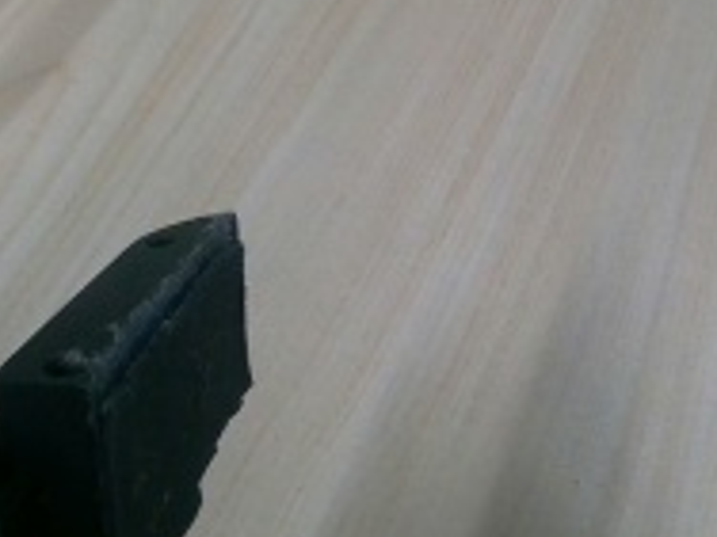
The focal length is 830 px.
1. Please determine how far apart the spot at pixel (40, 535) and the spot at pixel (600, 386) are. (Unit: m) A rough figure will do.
The real-world distance between the spot at pixel (40, 535) and the spot at pixel (600, 386) is approximately 0.10 m.
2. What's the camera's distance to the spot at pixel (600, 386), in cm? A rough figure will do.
From where the picture was taken, the spot at pixel (600, 386) is about 15 cm away.
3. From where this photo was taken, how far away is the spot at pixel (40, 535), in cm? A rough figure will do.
From the viewpoint of this photo, the spot at pixel (40, 535) is 7 cm away.
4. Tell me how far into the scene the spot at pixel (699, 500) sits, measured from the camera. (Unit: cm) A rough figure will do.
The estimated depth of the spot at pixel (699, 500) from the camera is 14 cm.
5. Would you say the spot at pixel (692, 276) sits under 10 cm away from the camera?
no
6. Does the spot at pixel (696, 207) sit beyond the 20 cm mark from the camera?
no
